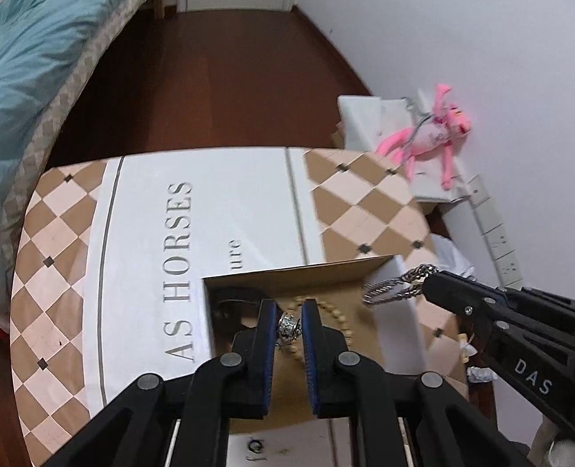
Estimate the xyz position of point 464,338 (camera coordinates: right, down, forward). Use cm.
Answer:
(56.0, 32.8, 67.0)

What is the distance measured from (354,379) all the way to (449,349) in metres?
0.303

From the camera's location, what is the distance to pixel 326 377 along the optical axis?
2.95 inches

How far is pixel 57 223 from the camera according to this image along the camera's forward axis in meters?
0.248

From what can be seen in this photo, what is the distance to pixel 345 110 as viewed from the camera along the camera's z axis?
2.764ft

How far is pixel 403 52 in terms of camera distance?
85.1cm

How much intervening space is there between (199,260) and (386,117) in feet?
2.786

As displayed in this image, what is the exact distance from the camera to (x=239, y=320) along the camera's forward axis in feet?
0.807

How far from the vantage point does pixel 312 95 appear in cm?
117.4

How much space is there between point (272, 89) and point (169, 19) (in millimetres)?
1269

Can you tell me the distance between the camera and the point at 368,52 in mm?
1069

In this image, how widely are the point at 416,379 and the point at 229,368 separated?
0.196ft

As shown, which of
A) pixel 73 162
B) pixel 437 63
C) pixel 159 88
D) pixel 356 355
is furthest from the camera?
pixel 159 88

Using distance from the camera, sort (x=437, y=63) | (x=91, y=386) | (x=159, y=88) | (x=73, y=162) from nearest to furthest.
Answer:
(x=91, y=386), (x=437, y=63), (x=73, y=162), (x=159, y=88)

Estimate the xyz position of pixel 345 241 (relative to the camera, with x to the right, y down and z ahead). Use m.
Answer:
(0.069, 0.009, 0.318)

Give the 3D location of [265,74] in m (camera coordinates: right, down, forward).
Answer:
(-0.107, -0.795, 1.181)

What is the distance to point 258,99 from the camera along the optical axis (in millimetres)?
1082

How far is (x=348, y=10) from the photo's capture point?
1.100m

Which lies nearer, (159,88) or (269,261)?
(269,261)

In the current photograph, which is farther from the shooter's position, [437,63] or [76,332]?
[437,63]

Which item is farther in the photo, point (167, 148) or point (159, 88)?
point (159, 88)

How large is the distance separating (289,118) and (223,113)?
27.7cm

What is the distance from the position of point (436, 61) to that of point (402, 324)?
95.5cm
